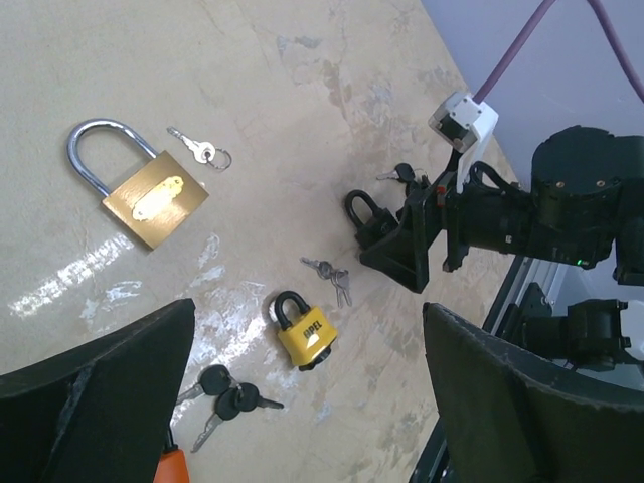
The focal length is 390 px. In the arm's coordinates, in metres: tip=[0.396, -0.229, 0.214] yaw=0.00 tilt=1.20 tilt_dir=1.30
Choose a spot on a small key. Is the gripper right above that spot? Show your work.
Small key: pixel (249, 399)
Spot straight below the gripper: (170, 333)
Offset right in the picture ≈ 0.067 m
Offset up in the picture ≈ -0.052 m
Picture right, in the arm's axes = (cos(yaw), sin(yaw)) = (cos(0.00), sin(0.00)) = (1.000, 0.000)
Picture up, in the arm's axes = (-sin(yaw), cos(yaw)) = (0.000, 1.000)
Move = offset right · picture right + offset up · picture up = 0.067 · (1.000, 0.000) + (-0.052) · (0.000, 1.000) = (0.067, -0.052) m
New position = tip + move = (0.396, -0.229) + (0.067, -0.052) = (0.463, -0.281) m
Distance to move = √(0.067² + (-0.052)²) = 0.085 m
Lined up (within 0.02 m)? 0.085 ≥ 0.02, so no
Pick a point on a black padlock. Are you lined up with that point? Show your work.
Black padlock: pixel (380, 223)
Spot straight below the gripper: (170, 333)
Offset right in the picture ≈ 0.210 m
Offset up in the picture ≈ 0.126 m
Picture right, in the arm's axes = (cos(yaw), sin(yaw)) = (cos(0.00), sin(0.00)) = (1.000, 0.000)
Picture up, in the arm's axes = (-sin(yaw), cos(yaw)) = (0.000, 1.000)
Move = offset right · picture right + offset up · picture up = 0.210 · (1.000, 0.000) + 0.126 · (0.000, 1.000) = (0.210, 0.126) m
New position = tip + move = (0.396, -0.229) + (0.210, 0.126) = (0.606, -0.103) m
Distance to move = √(0.210² + 0.126²) = 0.245 m
Lined up (within 0.02 m)? 0.245 ≥ 0.02, so no
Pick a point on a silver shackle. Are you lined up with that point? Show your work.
Silver shackle: pixel (88, 125)
Spot straight below the gripper: (170, 333)
Offset right in the picture ≈ -0.079 m
Offset up in the picture ≈ 0.147 m
Picture right, in the arm's axes = (cos(yaw), sin(yaw)) = (cos(0.00), sin(0.00)) = (1.000, 0.000)
Picture up, in the arm's axes = (-sin(yaw), cos(yaw)) = (0.000, 1.000)
Move = offset right · picture right + offset up · picture up = -0.079 · (1.000, 0.000) + 0.147 · (0.000, 1.000) = (-0.079, 0.147) m
New position = tip + move = (0.396, -0.229) + (-0.079, 0.147) = (0.317, -0.082) m
Distance to move = √((-0.079)² + 0.147²) = 0.167 m
Lined up (within 0.02 m)? 0.167 ≥ 0.02, so no
